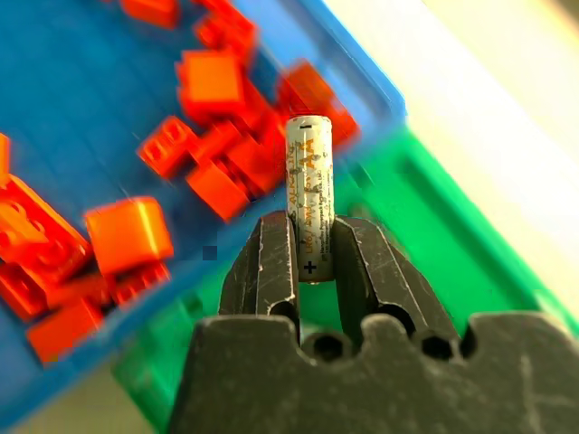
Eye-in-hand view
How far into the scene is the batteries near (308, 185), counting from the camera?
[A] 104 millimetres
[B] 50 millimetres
[A] 104 millimetres
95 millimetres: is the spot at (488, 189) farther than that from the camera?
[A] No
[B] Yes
[B] Yes
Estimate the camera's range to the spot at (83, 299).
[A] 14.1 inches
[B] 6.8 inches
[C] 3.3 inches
[B] 6.8 inches
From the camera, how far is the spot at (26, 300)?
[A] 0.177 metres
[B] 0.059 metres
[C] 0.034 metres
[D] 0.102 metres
[A] 0.177 metres
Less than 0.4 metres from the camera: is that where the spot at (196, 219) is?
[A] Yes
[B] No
[A] Yes
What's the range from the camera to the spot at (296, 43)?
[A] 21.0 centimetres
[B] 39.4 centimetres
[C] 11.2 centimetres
[A] 21.0 centimetres
